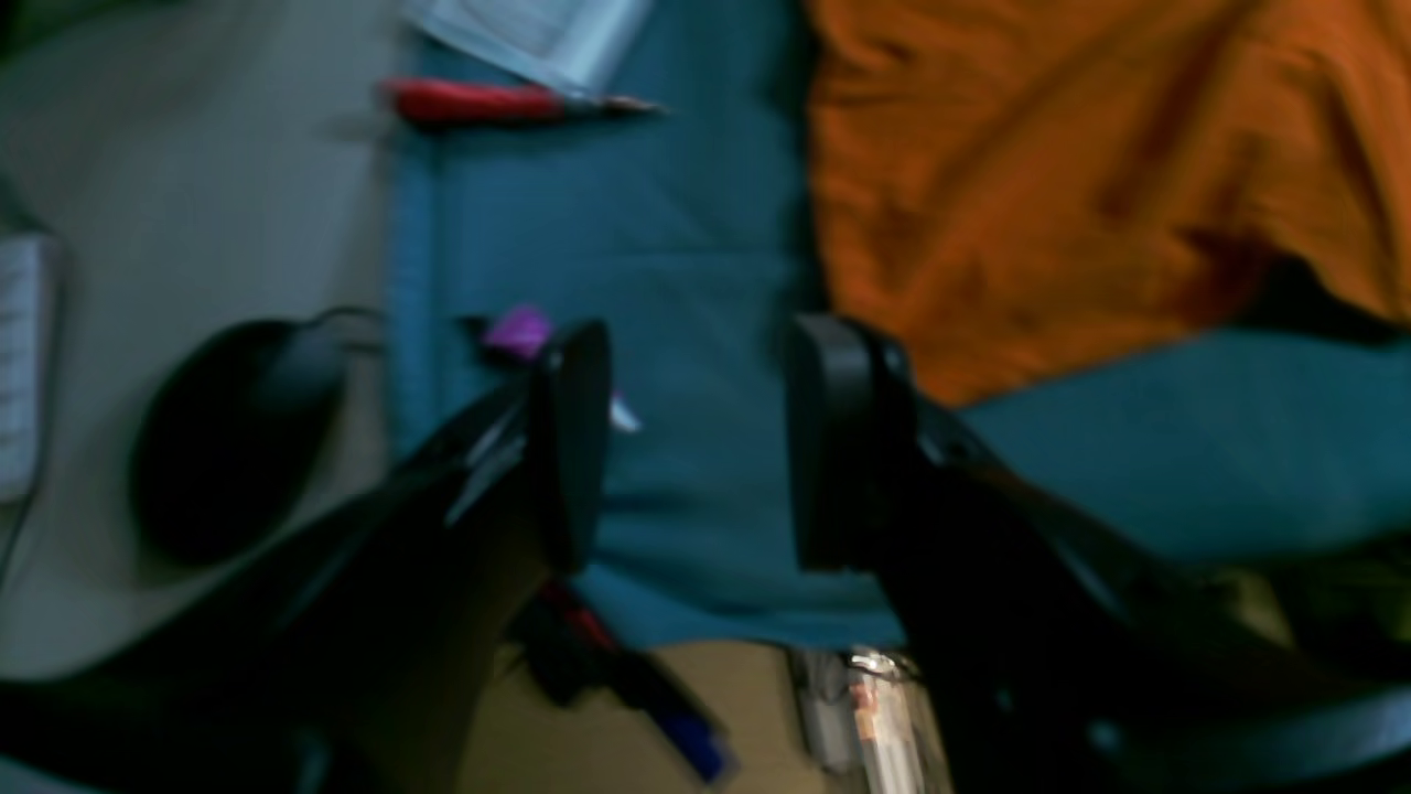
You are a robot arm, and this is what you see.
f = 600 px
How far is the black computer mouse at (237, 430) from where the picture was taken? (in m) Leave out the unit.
0.255
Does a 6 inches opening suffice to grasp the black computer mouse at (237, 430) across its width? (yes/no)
yes
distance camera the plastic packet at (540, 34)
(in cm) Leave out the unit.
31.6
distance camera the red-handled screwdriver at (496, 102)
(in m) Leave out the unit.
0.300
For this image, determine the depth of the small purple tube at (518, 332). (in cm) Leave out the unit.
27.9
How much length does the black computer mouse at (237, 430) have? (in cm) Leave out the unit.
11.2
